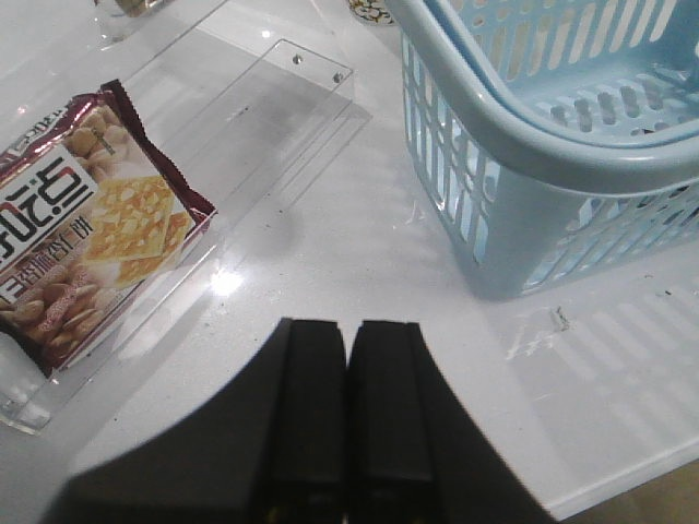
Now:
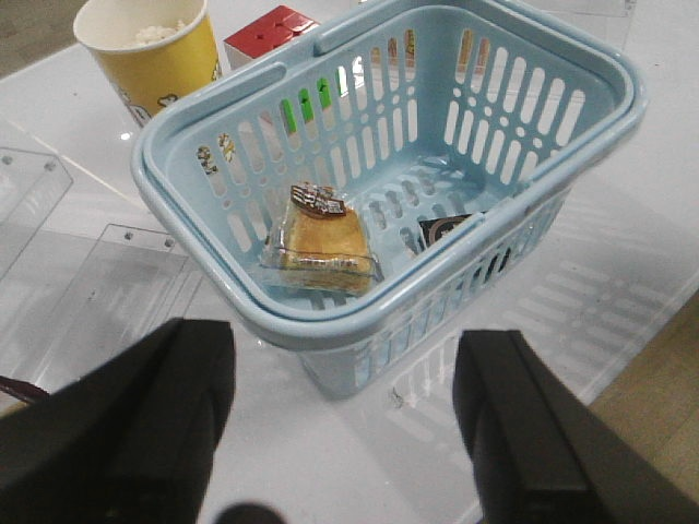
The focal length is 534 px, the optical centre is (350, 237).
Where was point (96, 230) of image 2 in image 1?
[260, 49]
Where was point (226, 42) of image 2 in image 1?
out of view
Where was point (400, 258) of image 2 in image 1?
hidden
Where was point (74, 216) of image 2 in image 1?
[241, 29]
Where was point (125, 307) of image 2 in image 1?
[273, 132]
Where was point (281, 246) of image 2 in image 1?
hidden
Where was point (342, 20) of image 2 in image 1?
out of view
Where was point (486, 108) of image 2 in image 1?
out of view
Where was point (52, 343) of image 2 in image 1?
[193, 145]
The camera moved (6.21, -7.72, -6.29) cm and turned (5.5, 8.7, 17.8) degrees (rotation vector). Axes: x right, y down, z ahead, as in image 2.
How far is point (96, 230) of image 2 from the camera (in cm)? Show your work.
Same point in image 1: (260, 49)
Lens distortion: small
Corrected for the turn = (260, 49) rotated by (-5.5, -8.7, -17.8) degrees = (131, 146)
Parallax in y = 146 - 230 = -84 px
Pixels from centre = 146 - 237 = -91 px
Depth = (focal length * move down - pixels from centre * move ahead) / parallax = (534 * (-7.72) - (-91) * (-6.29)) / (-84) = (-4122.48 - 572.39) / (-84) = -4694.87 / (-84) = 55.9 cm
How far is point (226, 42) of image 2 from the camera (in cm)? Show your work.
Same point in image 1: out of view, so can't triangulate
Depth ≈ 59.0 cm
